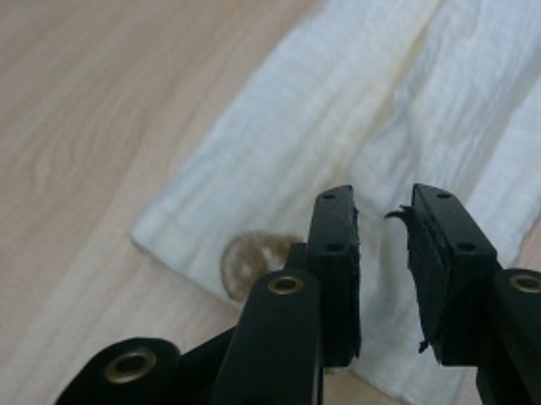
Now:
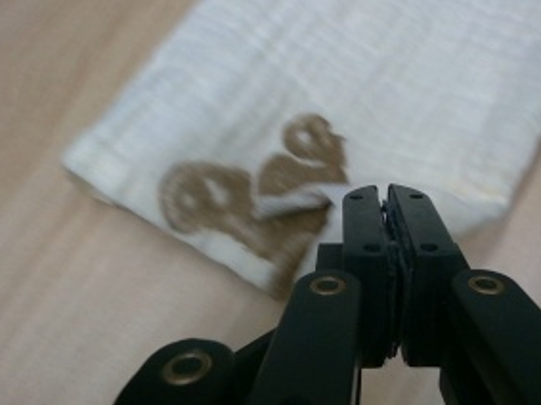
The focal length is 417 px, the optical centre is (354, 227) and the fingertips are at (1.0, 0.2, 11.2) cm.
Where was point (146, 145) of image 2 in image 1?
[208, 218]
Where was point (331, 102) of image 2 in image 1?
[381, 170]
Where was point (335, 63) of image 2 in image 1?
[385, 131]
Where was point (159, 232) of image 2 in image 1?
[217, 300]
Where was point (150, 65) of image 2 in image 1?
[211, 135]
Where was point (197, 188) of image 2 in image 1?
[254, 257]
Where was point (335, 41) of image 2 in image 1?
[385, 106]
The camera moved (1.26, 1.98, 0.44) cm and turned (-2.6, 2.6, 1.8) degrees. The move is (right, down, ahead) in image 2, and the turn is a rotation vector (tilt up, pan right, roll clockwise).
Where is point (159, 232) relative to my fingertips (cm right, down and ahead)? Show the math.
Same point in image 1: (217, 300)
Lens distortion: small
With the camera's turn undone = (217, 300) rotated by (2.6, -2.6, -1.8) degrees = (199, 286)
Disparity in y = 286 − 232 = 54 px
Pixels from centre = 286 − 227 = 59 px
Depth = (focal length × move down − pixels from centre × move ahead) ÷ disparity = (417 × 1.98 − 59 × 0.44) ÷ 54 = (825.66 − 25.96) ÷ 54 = 799.7 ÷ 54 = 14.8 cm
Right of the camera = (x − centre x) × depth ÷ focal length = (159 − 354) × 14.8 ÷ 417 = -6.9 cm
Down from the camera = (y − centre y) × depth ÷ focal length = (232 − 227) × 14.8 ÷ 417 = 0.2 cm
Offset = (right, down, depth) − fingertips = (-6.9, 0.2, 14.8) − (1.0, 0.2, 11.2) = (-7.9, 0.0, 3.6) cm
Would the fingertips close on that exact spot? no
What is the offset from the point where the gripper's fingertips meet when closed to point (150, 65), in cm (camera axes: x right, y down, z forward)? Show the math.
Same point in image 1: (211, 135)
Lens distortion: small
With the camera's turn undone = (211, 135) rotated by (2.6, -2.6, -1.8) degrees = (185, 118)
Disparity in y = 118 − 65 = 53 px
Pixels from centre = 118 − 227 = -109 px
Depth = (focal length × move down − pixels from centre × move ahead) ÷ disparity = (417 × 1.98 − (-109) × 0.44) ÷ 53 = (825.66 − (-47.96)) ÷ 53 = 873.62 ÷ 53 = 16.5 cm
Right of the camera ≈ -8.2 cm
Down from the camera ≈ -6.5 cm
Offset = (right, down, depth) − fingertips = (-8.2, -6.5, 16.5) − (1.0, 0.2, 11.2) = (-9.2, -6.7, 5.3) cm
Would the fingertips close on that exact spot? no
